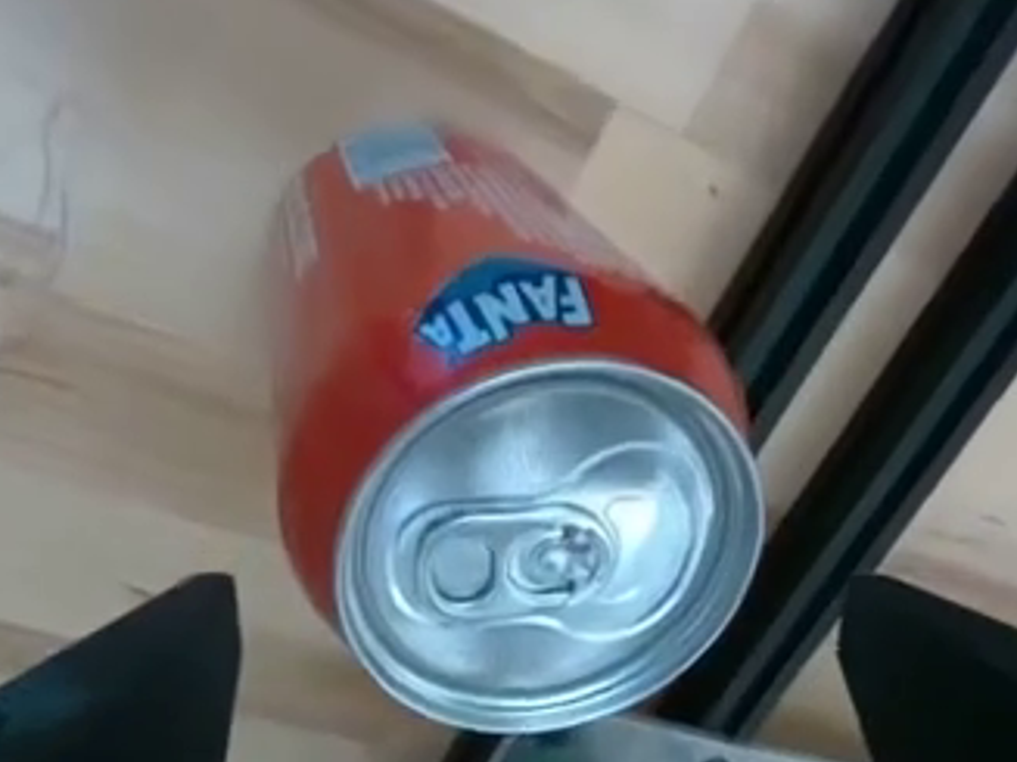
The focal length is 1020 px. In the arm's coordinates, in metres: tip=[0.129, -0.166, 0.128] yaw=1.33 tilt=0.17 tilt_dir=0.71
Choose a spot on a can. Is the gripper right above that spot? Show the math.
Can: at (520, 474)
Going straight down, the gripper lands at: (531, 527)
Error right in the image ≈ -0.002 m
Error up in the image ≈ 0.007 m
Image right, in the arm's axes = (cos(yaw), sin(yaw)) = (cos(1.33), sin(1.33)) = (0.238, 0.971)
Image up, in the arm's axes = (-sin(yaw), cos(yaw)) = (-0.971, 0.238)
Move = error right × image right + error up × image up = -0.002 × (0.238, 0.971) + 0.007 × (-0.971, 0.238) = (-0.007, 0.000) m
Target = tip + move = (0.129, -0.166) + (-0.007, 0.000) = (0.122, -0.166) m
Distance to move = √((-0.007)² + 0.000²) = 0.007 m
Lined up (within 0.02 m)? 0.007 < 0.02, so yes
